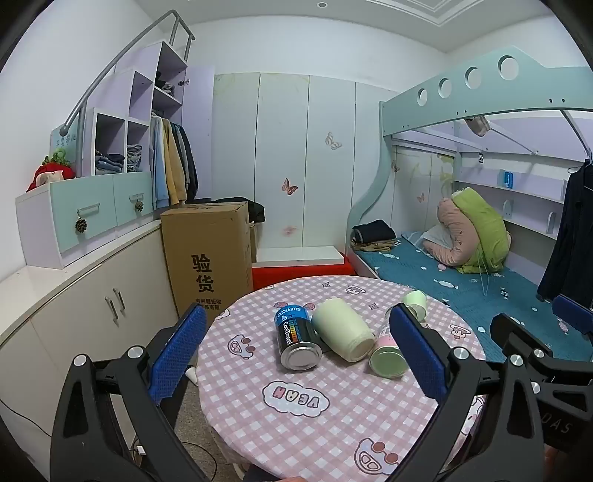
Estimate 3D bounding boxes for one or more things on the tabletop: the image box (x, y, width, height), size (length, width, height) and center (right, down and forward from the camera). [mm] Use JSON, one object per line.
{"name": "black cylindrical can", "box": [275, 305, 47, 66], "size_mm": [97, 61, 65], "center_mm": [-1, 169, 361]}

